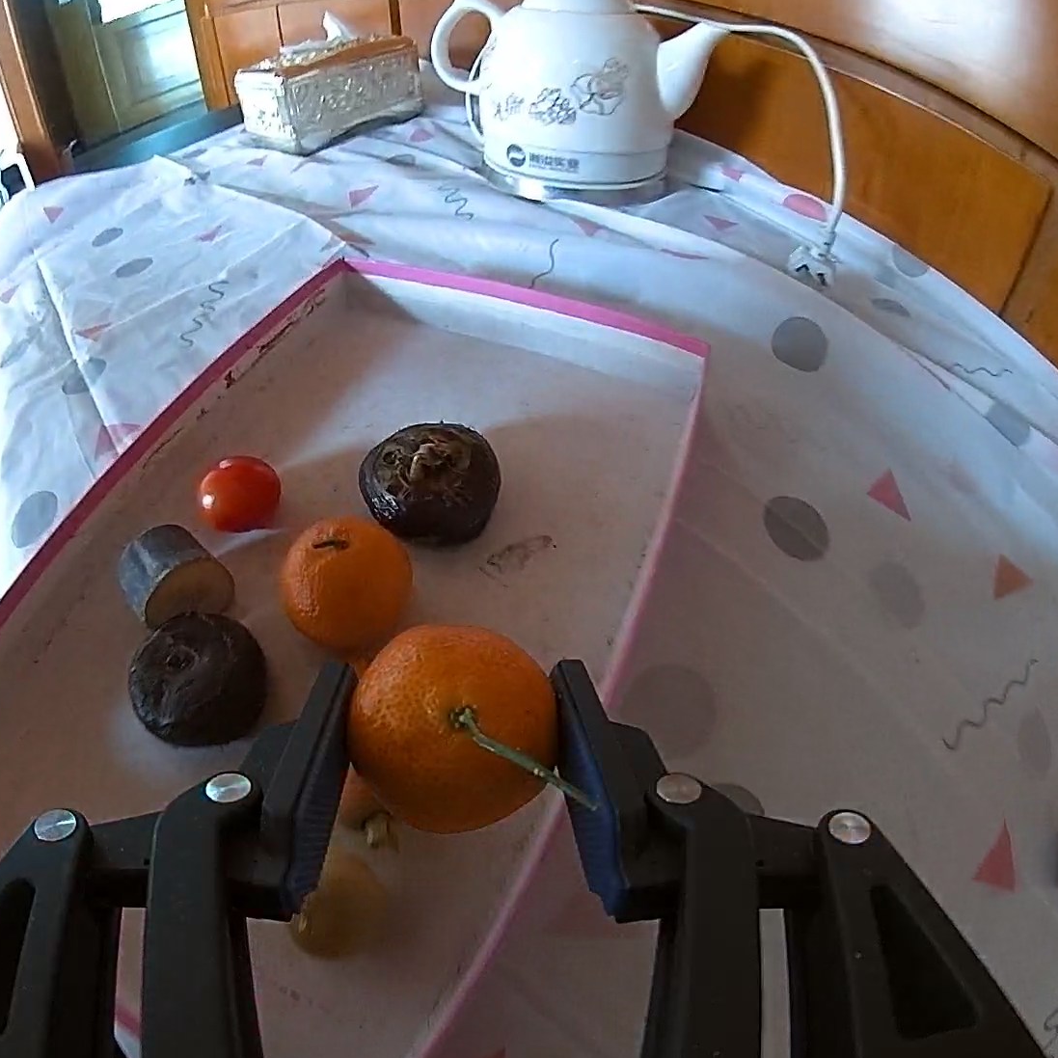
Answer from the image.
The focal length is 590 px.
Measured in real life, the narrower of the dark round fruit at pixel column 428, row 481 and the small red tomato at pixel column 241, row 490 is the small red tomato.
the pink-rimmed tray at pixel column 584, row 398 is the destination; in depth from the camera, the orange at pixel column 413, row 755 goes farther
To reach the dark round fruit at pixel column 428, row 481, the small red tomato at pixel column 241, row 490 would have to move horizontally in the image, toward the right.
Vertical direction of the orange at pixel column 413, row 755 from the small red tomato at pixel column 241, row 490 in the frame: down
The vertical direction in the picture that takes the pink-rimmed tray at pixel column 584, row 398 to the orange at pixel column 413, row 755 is down.
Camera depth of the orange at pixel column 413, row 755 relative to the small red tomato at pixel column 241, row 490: closer.
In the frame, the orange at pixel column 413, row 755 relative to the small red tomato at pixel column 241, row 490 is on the right.
